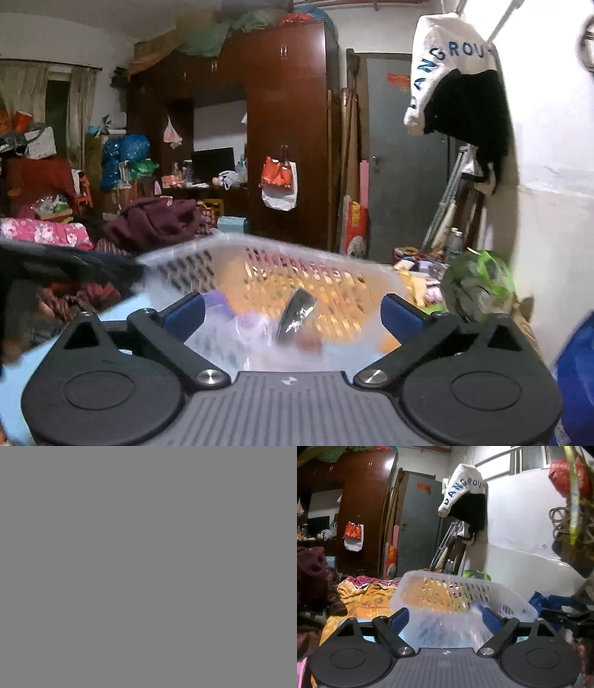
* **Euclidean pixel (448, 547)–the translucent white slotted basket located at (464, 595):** 146 cm
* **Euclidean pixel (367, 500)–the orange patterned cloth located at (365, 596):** 167 cm
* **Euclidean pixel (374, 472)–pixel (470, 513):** 175 cm
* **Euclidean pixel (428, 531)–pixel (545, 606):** 230 cm
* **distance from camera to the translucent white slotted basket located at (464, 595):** 37 cm
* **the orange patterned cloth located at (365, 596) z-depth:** 83 cm
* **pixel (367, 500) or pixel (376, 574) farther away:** pixel (376, 574)
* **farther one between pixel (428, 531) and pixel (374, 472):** pixel (428, 531)
